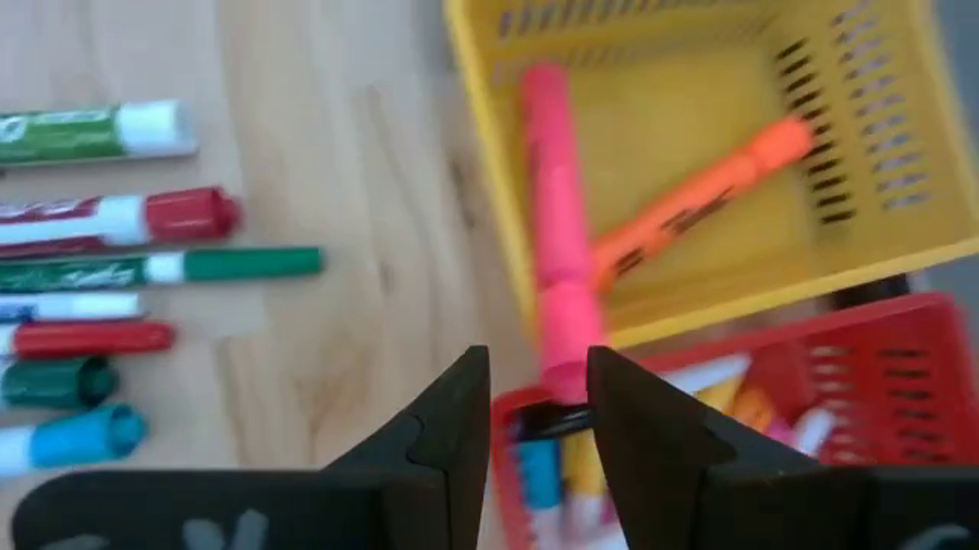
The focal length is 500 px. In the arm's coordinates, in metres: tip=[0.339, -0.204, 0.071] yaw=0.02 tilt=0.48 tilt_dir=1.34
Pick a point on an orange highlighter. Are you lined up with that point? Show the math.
Orange highlighter: at (780, 145)
Going straight down, the gripper lands at: (491, 347)
Gap right in the image ≈ 0.111 m
Gap up in the image ≈ 0.078 m
Image right, in the arm's axes = (cos(yaw), sin(yaw)) = (cos(0.02), sin(0.02)) = (1.000, 0.020)
Image up, in the arm's axes = (-sin(yaw), cos(yaw)) = (-0.020, 1.000)
Move = gap right × image right + gap up × image up = 0.111 × (1.000, 0.020) + 0.078 × (-0.020, 1.000) = (0.109, 0.080) m
Goal = tip + move = (0.339, -0.204) + (0.109, 0.080) = (0.448, -0.124) m
Length of the move = √(0.109² + 0.080²) = 0.135 m
Lined up (within 0.02 m)? 0.135 ≥ 0.02, so no
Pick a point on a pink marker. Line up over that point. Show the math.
Pink marker: at (572, 330)
Going straight down, the gripper lands at: (491, 347)
Gap right in the image ≈ 0.014 m
Gap up in the image ≈ 0.007 m
Image right, in the arm's axes = (cos(yaw), sin(yaw)) = (cos(0.02), sin(0.02)) = (1.000, 0.020)
Image up, in the arm's axes = (-sin(yaw), cos(yaw)) = (-0.020, 1.000)
Move = gap right × image right + gap up × image up = 0.014 × (1.000, 0.020) + 0.007 × (-0.020, 1.000) = (0.014, 0.007) m
Goal = tip + move = (0.339, -0.204) + (0.014, 0.007) = (0.353, -0.197) m
Length of the move = √(0.014² + 0.007²) = 0.016 m
Lined up already (within 0.02 m)? 0.016 < 0.02, so yes
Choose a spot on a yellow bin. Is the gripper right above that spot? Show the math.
Yellow bin: at (692, 69)
Going straight down, the gripper lands at: (491, 347)
Gap right in the image ≈ 0.082 m
Gap up in the image ≈ 0.114 m
Image right, in the arm's axes = (cos(yaw), sin(yaw)) = (cos(0.02), sin(0.02)) = (1.000, 0.020)
Image up, in the arm's axes = (-sin(yaw), cos(yaw)) = (-0.020, 1.000)
Move = gap right × image right + gap up × image up = 0.082 × (1.000, 0.020) + 0.114 × (-0.020, 1.000) = (0.080, 0.116) m
Goal = tip + move = (0.339, -0.204) + (0.080, 0.116) = (0.419, -0.088) m
Length of the move = √(0.080² + 0.116²) = 0.141 m
Lined up (within 0.02 m)? 0.141 ≥ 0.02, so no
